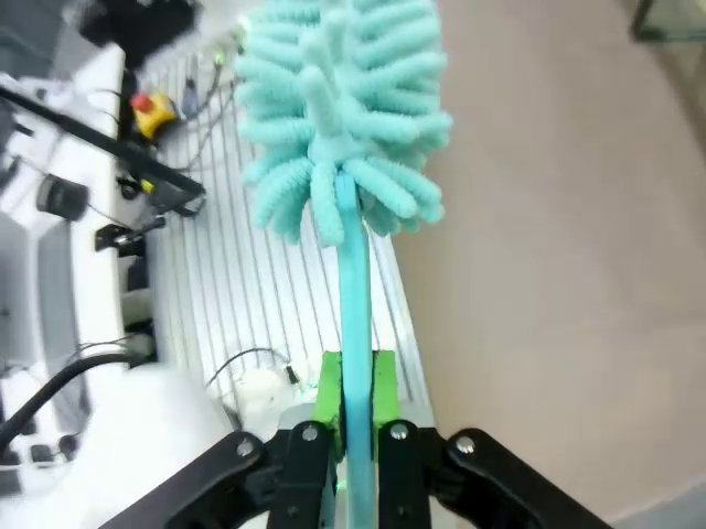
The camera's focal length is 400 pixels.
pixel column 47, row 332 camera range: 674 mm
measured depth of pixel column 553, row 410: 384 mm
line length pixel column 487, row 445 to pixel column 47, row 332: 909 mm
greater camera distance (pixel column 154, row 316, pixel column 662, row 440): Pixel column 154, row 316
